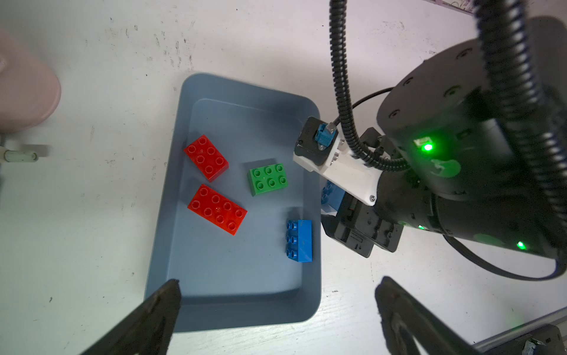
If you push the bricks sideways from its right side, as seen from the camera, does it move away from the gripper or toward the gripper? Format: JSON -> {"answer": "away from the gripper"}
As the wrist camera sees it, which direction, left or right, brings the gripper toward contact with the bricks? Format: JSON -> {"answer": "left"}
